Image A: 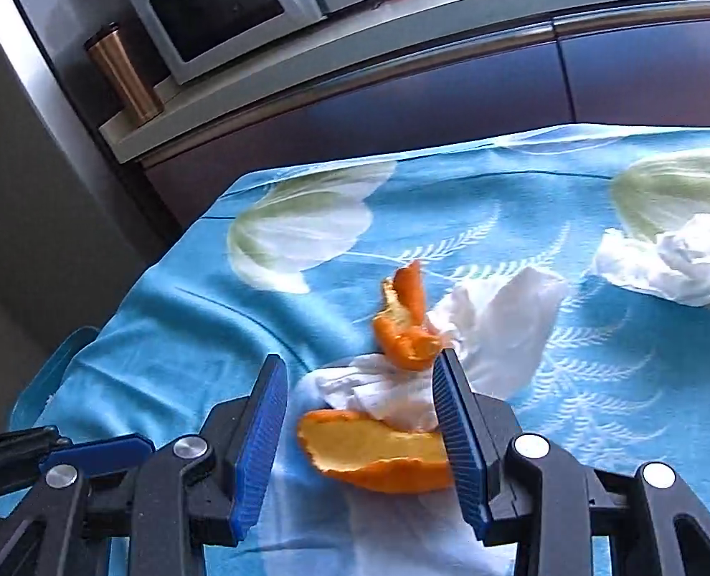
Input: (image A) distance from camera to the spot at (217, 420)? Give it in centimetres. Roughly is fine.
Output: 10 cm
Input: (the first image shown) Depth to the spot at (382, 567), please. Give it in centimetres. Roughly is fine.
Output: 14 cm
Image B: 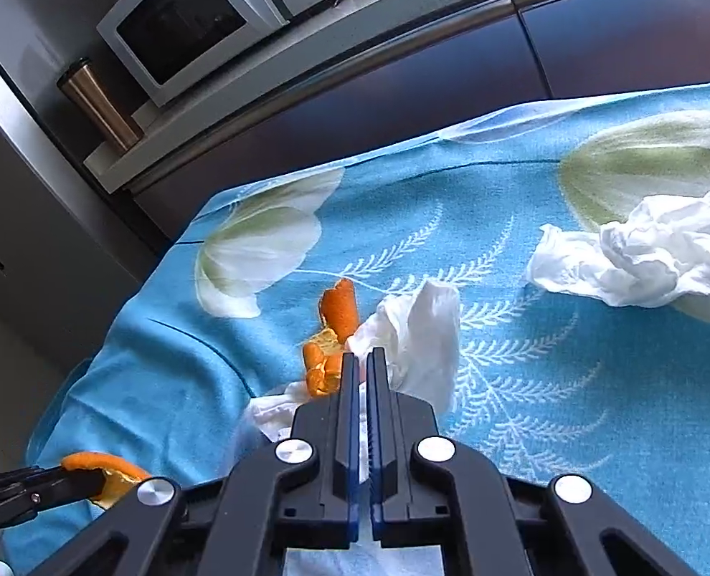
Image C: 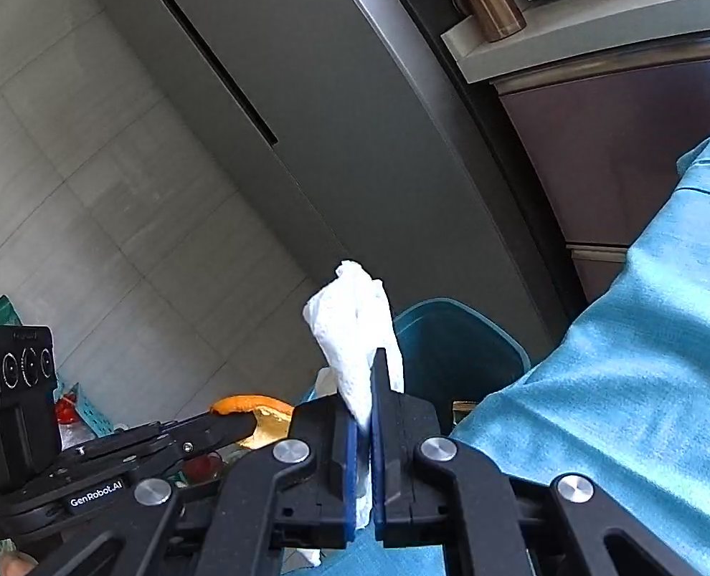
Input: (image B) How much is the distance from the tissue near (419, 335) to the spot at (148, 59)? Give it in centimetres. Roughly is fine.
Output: 87 cm
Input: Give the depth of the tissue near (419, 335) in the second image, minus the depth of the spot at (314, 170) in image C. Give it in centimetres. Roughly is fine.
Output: -78 cm
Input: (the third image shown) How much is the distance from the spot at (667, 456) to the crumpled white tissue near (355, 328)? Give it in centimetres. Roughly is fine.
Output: 16 cm
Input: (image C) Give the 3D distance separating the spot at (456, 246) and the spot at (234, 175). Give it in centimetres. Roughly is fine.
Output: 81 cm
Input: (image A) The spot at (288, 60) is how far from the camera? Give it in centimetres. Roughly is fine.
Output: 54 cm
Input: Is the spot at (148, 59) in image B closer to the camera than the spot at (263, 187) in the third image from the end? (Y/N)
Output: N
